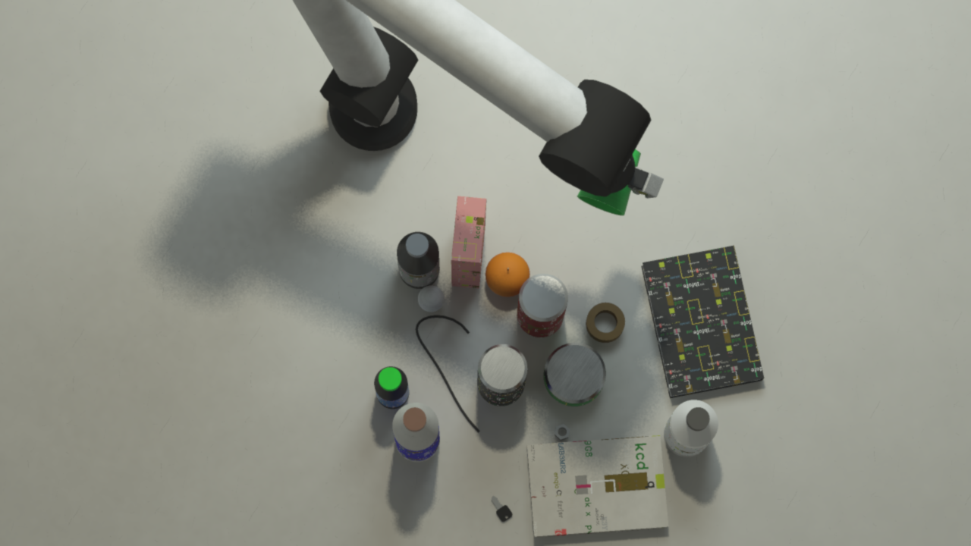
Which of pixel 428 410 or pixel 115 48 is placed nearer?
pixel 428 410

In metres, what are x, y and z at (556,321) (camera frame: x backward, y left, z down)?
(-2.773, -0.096, 0.066)

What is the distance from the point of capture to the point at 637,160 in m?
2.613

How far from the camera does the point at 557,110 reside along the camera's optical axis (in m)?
2.373

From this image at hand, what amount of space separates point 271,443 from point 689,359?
586mm

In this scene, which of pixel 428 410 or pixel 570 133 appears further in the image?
pixel 428 410

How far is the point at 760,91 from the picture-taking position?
9.651 ft

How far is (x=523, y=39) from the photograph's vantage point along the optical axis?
116.32 inches

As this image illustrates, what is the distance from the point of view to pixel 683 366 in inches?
111.41

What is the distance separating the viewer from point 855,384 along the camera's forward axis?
2850 mm

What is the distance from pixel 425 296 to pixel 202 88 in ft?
1.474

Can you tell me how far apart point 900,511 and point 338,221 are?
2.873 feet

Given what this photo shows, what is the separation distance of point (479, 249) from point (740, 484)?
0.490m

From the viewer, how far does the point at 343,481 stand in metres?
2.811

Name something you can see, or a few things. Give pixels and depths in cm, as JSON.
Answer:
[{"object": "bottle", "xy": [416, 432], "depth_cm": 265.4}]

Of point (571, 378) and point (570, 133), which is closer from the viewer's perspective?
point (570, 133)

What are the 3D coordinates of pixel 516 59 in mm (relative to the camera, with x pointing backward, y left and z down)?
(-2368, -35, -247)

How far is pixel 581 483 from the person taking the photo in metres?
2.795
